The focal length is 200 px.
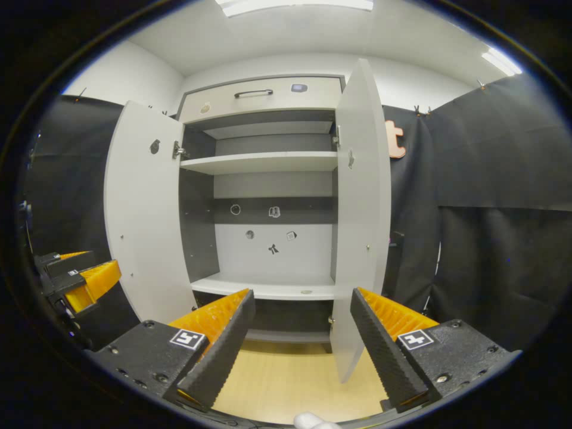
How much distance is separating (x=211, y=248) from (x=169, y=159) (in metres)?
0.436

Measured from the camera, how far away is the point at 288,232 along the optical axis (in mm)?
735

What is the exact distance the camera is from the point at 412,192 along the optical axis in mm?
904

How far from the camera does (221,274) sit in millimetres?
715

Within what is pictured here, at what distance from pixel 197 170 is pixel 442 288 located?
55.54 inches

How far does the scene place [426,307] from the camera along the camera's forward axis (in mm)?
863

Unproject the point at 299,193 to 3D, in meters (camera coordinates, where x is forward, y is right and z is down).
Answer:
(0.719, 0.050, -0.091)

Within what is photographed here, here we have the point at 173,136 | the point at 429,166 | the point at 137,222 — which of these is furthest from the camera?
the point at 429,166

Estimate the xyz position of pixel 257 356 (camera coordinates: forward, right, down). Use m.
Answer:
(0.554, -0.132, 0.637)

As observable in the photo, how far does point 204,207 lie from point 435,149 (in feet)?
4.242

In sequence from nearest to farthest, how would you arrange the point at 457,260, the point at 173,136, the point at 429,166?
the point at 173,136 → the point at 457,260 → the point at 429,166

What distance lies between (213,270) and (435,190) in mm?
1271

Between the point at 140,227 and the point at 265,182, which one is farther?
the point at 265,182

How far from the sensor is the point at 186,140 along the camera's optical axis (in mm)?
507

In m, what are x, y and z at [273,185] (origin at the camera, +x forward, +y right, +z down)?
(0.730, -0.048, -0.129)

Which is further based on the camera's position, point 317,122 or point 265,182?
point 265,182

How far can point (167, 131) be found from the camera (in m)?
0.412

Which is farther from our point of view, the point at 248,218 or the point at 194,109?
the point at 248,218

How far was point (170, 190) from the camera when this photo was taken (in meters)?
0.469

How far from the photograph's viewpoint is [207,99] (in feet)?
1.482

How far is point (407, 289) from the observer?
929 mm

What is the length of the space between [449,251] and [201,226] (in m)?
1.262

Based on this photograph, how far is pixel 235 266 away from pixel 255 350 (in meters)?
0.423
